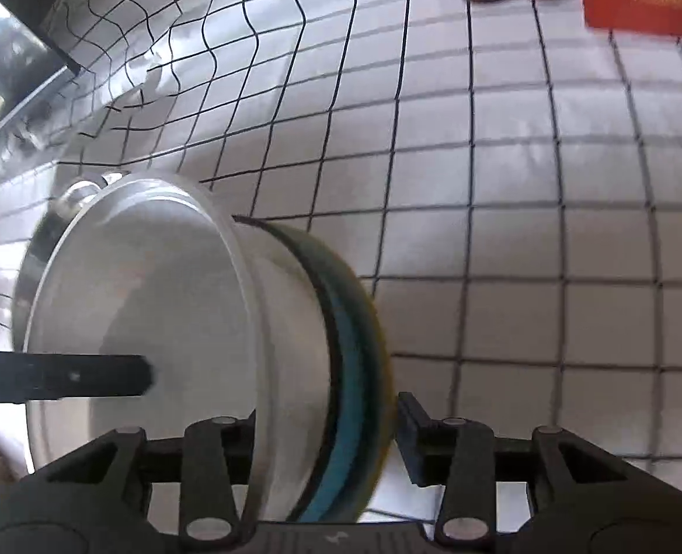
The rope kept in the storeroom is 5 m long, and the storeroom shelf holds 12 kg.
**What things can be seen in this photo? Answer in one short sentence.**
There is a pale round container with other round items behind it, a dark bar, a black gripper, a metallic object and part of a red object.

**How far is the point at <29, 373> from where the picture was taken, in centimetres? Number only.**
13.2

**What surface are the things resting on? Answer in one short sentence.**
They are on a white surface with a grid of dark lines.

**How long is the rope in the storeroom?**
It is 5 m long.

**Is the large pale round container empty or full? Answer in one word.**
Empty

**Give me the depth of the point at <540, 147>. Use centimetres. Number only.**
20.7

